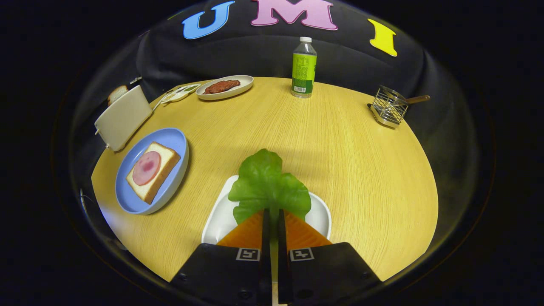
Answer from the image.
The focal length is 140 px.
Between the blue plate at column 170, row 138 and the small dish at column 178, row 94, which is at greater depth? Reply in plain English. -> Out of the blue plate at column 170, row 138 and the small dish at column 178, row 94, the one further from the camera is the small dish.
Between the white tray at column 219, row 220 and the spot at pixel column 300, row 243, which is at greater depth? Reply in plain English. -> Out of the white tray at column 219, row 220 and the spot at pixel column 300, row 243, the one further from the camera is the white tray at column 219, row 220.
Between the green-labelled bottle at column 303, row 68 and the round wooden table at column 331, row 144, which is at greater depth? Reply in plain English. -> Out of the green-labelled bottle at column 303, row 68 and the round wooden table at column 331, row 144, the one further from the camera is the green-labelled bottle.
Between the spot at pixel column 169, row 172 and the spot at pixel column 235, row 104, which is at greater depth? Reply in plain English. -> Out of the spot at pixel column 169, row 172 and the spot at pixel column 235, row 104, the one further from the camera is the spot at pixel column 235, row 104.
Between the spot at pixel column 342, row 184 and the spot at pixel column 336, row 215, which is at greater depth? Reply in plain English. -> Out of the spot at pixel column 342, row 184 and the spot at pixel column 336, row 215, the one further from the camera is the spot at pixel column 342, row 184.
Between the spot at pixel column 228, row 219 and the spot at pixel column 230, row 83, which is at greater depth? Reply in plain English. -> Out of the spot at pixel column 228, row 219 and the spot at pixel column 230, row 83, the one further from the camera is the spot at pixel column 230, row 83.
